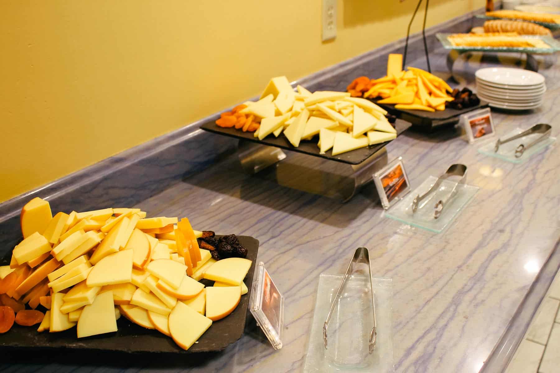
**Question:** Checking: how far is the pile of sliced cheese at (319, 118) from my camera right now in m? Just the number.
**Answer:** 1.26

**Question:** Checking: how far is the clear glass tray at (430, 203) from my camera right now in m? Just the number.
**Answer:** 1.25

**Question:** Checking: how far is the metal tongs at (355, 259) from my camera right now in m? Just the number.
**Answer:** 1.08

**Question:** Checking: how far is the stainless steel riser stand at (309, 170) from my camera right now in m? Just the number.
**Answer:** 1.38

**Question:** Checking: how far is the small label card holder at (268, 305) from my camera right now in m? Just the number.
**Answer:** 0.97

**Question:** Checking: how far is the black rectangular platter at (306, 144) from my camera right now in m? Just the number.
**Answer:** 1.23

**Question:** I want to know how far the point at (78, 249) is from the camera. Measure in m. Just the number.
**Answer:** 0.94

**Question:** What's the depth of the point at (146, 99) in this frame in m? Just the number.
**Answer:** 1.27

